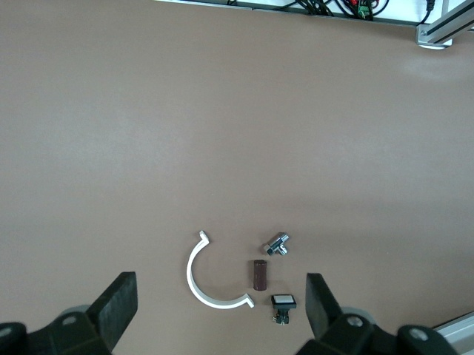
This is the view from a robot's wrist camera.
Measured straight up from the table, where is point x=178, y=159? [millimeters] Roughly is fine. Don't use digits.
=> Zero millimetres.
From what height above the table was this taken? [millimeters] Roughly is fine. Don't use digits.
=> Six hundred twenty-nine millimetres.
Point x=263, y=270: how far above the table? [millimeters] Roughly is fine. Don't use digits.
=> Twenty millimetres.
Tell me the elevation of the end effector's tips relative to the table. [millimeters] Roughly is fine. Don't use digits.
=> Four hundred sixty-seven millimetres.
